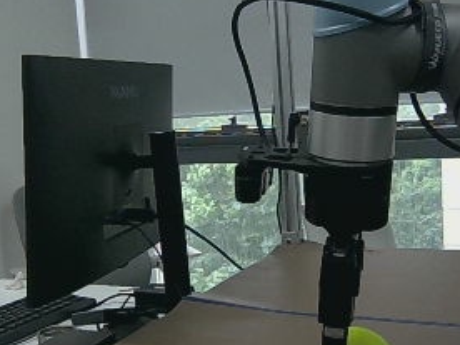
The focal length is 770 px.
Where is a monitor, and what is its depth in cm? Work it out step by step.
Pixel: (92, 110)
Edges: (96, 59), (99, 279)
Span in the image = √((99 − 96)² + (279 − 59)²) = 220 px
Actual span ≈ 31.6 cm
Distance from the camera = focal length × actual span / span in the image = 770 × 31.6 / 220 = 110.6 cm
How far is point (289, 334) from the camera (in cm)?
91.5
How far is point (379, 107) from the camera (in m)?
0.60
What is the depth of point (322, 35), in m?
0.61
